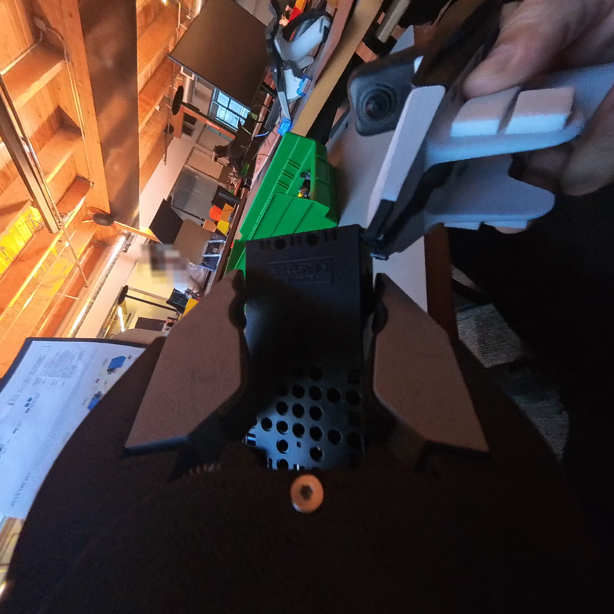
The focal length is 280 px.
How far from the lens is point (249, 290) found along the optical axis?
12.8 cm

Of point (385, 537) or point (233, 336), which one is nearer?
point (385, 537)

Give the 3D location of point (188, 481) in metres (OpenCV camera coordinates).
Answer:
(-0.022, 0.032, 0.052)

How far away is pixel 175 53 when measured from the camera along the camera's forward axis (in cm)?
99.5

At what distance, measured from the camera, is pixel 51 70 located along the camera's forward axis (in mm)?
3402

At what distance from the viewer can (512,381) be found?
0.567 m

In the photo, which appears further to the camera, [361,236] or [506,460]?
[361,236]

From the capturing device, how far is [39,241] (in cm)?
483.6

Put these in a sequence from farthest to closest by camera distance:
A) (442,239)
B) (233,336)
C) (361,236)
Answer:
(442,239), (361,236), (233,336)

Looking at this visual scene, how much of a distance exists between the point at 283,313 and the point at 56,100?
623.8 centimetres

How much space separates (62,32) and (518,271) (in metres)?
5.568

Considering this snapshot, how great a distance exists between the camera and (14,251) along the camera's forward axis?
4.477m

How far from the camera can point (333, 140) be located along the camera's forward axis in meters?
0.563

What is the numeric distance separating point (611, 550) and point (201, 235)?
2421mm

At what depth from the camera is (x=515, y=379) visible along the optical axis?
1.829 ft

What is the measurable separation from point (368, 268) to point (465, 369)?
0.055 meters

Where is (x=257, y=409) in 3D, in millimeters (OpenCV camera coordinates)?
(-22, 45, 124)

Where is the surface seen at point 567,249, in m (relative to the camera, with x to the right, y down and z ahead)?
(0.200, -0.045, 0.210)

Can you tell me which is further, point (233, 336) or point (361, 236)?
point (361, 236)

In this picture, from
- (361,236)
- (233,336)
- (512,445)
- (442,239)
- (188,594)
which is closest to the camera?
(188,594)

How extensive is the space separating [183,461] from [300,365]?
0.061 metres

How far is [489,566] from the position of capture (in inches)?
1.68

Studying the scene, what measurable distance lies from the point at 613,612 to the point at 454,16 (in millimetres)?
181
